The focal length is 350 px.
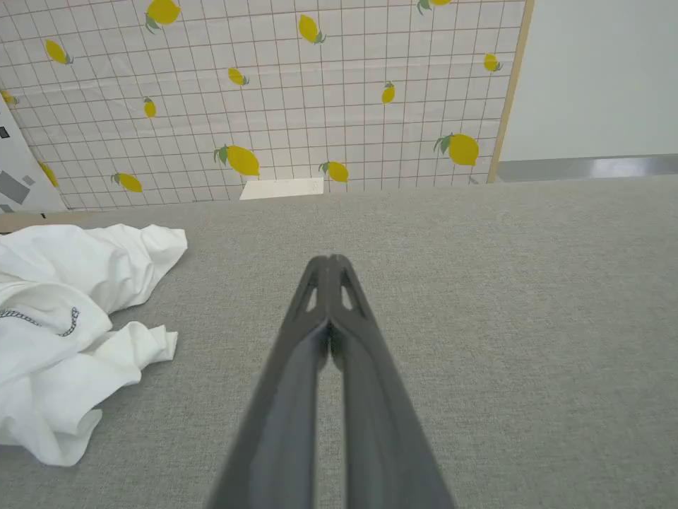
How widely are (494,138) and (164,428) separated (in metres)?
0.95

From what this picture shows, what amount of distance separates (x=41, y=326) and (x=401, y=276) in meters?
0.27

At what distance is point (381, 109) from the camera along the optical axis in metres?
0.84

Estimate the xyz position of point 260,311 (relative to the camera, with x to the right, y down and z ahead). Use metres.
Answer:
(-0.065, 0.046, 0.279)

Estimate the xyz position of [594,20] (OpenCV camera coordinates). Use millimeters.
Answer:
(666, -610, 881)

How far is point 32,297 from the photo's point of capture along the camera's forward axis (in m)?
0.21

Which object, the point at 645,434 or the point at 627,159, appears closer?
the point at 645,434

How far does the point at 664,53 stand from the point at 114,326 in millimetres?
1420

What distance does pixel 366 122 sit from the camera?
0.86 m

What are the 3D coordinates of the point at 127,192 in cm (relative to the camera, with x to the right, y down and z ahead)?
(-62.0, -18.1, 95.5)

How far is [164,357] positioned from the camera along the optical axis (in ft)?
0.80

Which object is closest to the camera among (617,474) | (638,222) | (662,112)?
(617,474)

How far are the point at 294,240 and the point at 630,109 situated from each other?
121.6 centimetres

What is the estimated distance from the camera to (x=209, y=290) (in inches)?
11.82

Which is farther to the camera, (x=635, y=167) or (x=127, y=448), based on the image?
(x=635, y=167)

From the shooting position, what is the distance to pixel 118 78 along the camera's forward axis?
0.76 metres

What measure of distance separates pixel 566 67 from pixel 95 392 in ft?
4.07

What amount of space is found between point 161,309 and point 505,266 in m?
0.30

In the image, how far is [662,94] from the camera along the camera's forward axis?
101.0cm

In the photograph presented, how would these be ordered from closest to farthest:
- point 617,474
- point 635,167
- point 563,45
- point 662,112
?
1. point 617,474
2. point 563,45
3. point 662,112
4. point 635,167

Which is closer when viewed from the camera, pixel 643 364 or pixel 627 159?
pixel 643 364

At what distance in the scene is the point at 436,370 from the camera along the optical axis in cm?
23.5

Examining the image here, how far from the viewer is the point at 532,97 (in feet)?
3.28
